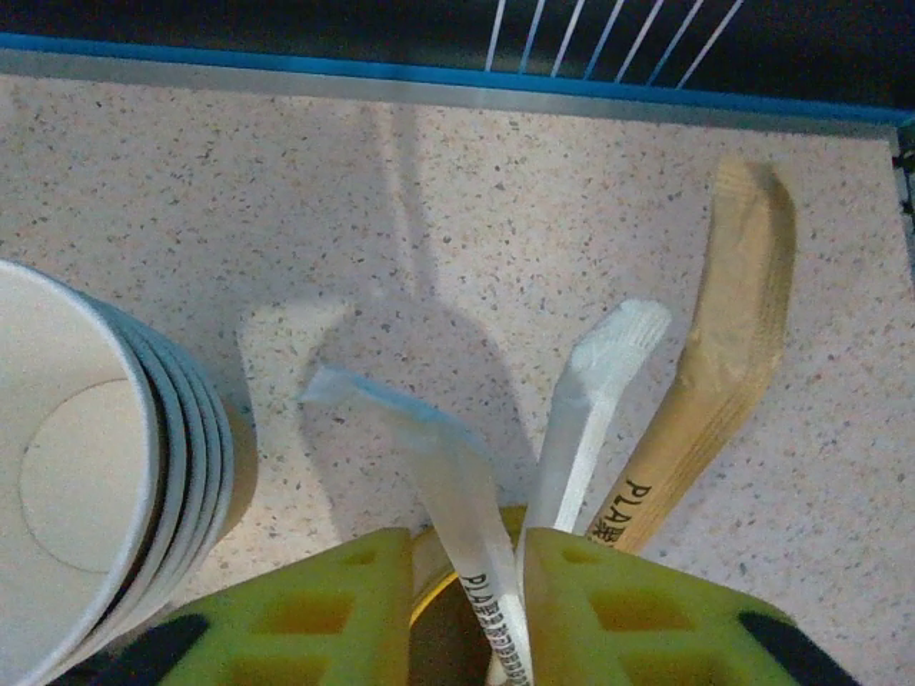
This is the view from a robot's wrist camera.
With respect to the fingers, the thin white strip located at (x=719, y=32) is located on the right.
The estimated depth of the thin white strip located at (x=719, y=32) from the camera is 27.8 centimeters.
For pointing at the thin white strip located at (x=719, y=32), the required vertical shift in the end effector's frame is up.
